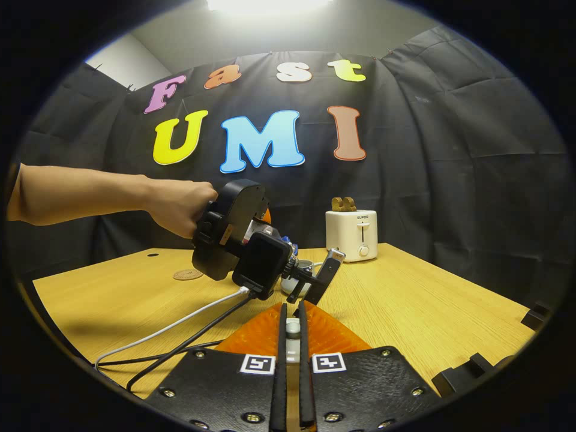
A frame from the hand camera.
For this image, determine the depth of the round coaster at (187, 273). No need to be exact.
~0.48 m

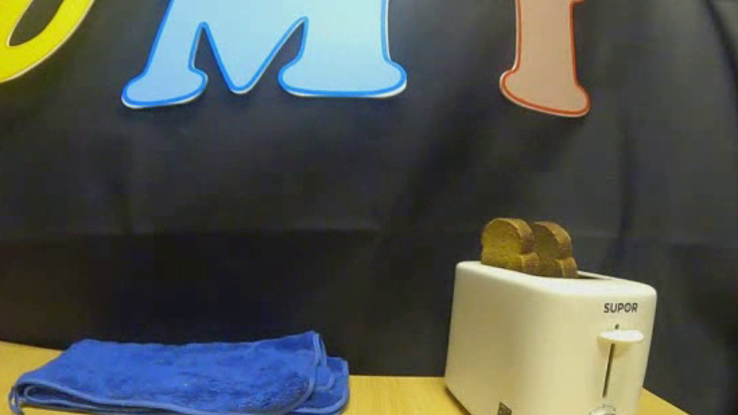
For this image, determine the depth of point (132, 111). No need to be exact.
~0.48 m

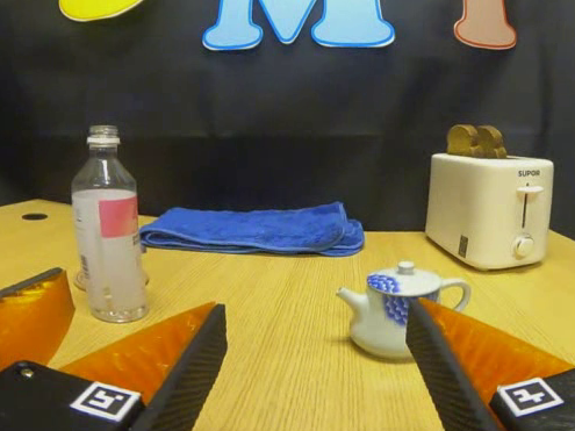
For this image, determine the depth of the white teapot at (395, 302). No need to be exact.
~0.26 m

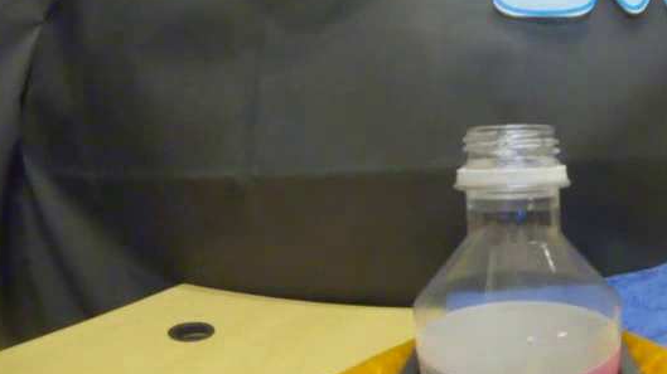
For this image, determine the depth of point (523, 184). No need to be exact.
~0.10 m

